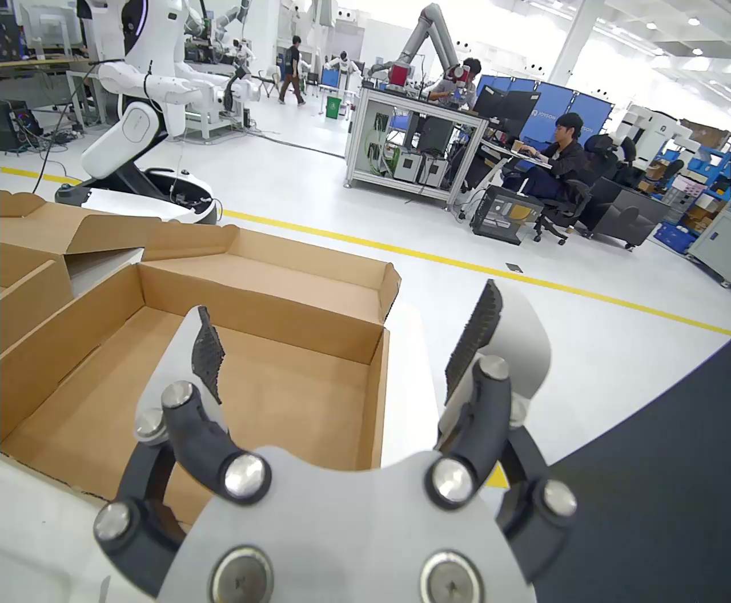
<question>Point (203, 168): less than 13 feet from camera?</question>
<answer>yes</answer>
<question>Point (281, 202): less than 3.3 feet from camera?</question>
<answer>no</answer>
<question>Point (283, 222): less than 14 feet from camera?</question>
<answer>yes</answer>
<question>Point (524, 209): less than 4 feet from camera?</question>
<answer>no</answer>
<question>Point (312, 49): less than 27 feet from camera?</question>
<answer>yes</answer>
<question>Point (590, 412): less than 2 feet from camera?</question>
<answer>no</answer>
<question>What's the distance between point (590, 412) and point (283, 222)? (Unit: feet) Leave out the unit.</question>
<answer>7.3</answer>
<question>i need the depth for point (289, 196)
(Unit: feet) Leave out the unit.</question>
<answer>8.2</answer>
